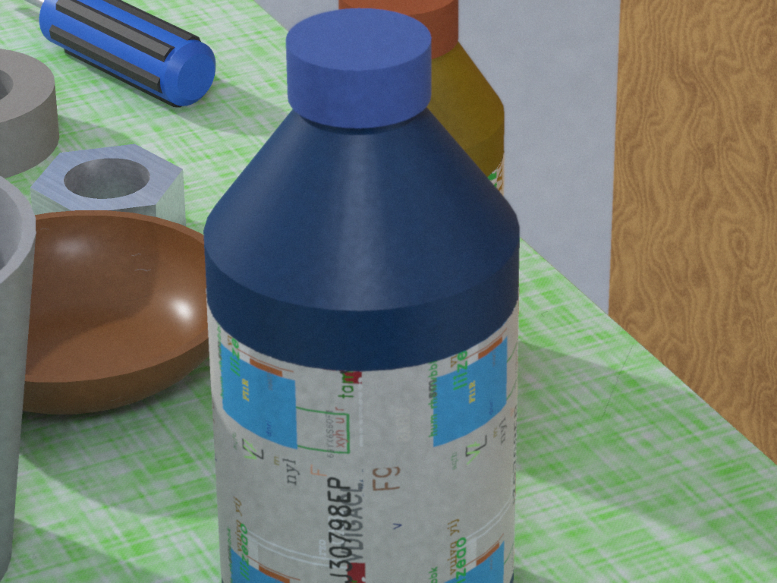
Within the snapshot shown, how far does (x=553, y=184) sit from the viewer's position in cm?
232.2

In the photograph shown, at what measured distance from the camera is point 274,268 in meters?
0.54

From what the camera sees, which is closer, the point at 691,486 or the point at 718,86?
the point at 691,486

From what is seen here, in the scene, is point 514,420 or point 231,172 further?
point 231,172

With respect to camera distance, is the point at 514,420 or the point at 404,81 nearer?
the point at 404,81

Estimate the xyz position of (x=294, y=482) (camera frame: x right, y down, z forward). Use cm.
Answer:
(-2.0, 4.1, 56.1)

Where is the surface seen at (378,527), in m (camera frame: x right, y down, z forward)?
(-0.002, 0.051, 0.563)

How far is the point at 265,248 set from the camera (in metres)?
0.54

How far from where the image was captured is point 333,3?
2.66 meters

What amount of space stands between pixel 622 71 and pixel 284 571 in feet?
1.80

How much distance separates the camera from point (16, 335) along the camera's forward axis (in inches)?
23.22

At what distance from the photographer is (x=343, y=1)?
64.8cm

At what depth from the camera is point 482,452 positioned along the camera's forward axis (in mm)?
567

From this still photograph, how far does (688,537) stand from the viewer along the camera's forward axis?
2.103 ft

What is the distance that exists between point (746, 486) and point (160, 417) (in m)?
0.15

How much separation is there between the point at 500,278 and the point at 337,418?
45mm

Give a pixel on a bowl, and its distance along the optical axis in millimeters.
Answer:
[112,310], 727 millimeters

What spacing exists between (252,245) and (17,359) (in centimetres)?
7.9
